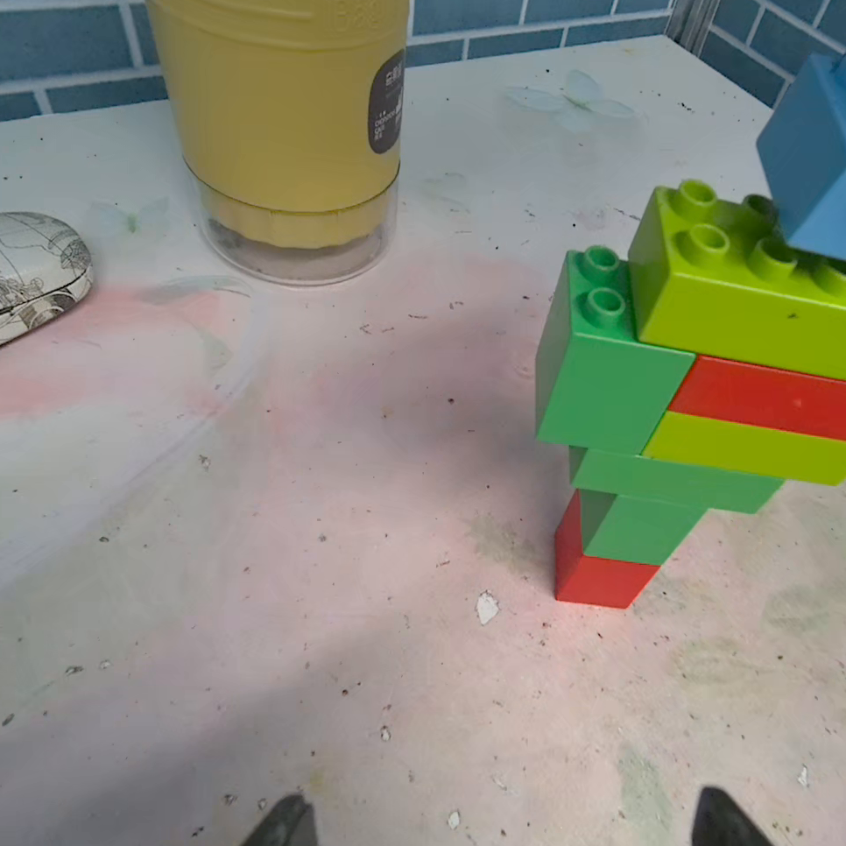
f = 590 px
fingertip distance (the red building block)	101 millimetres
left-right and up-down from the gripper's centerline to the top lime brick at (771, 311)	Right by 58 millimetres; up by 58 millimetres
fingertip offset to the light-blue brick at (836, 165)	Right by 57 millimetres; up by 85 millimetres; forward by 49 millimetres
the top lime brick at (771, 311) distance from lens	127 millimetres
